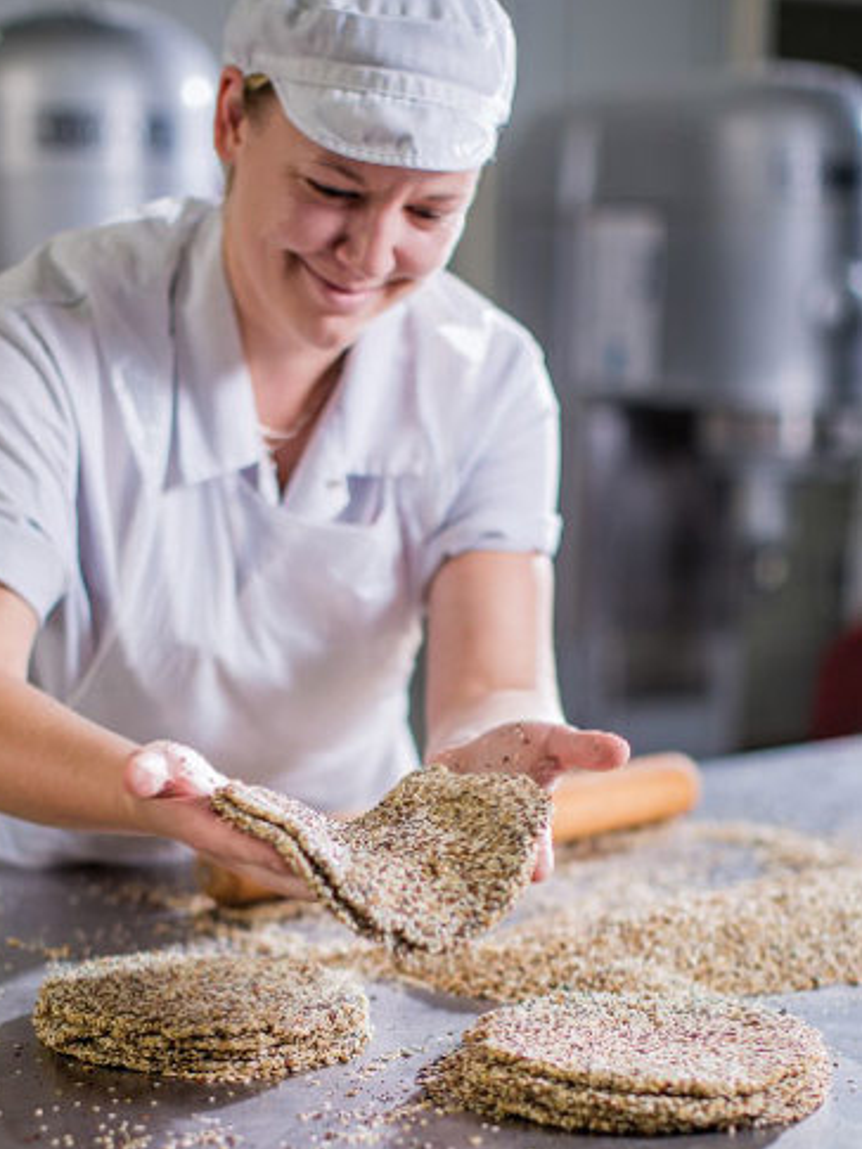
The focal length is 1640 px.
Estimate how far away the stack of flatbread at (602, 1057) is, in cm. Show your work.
Endpoints: (420, 1074), (830, 1087)
Real size ≈ 26.4 cm
Size in the image = √((830 - 420)² + (1087 - 1074)²) = 410 px
Depth = focal length × real size / size in the image = 1640 × 26.4 / 410 = 105.6 cm
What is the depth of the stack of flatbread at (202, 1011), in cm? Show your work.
Endpoints: (32, 1017), (368, 1017)
Real size ≈ 23.0 cm
Size in the image = 368 - 32 = 336 px
Depth = focal length × real size / size in the image = 1640 × 23.0 / 336 = 112.3 cm
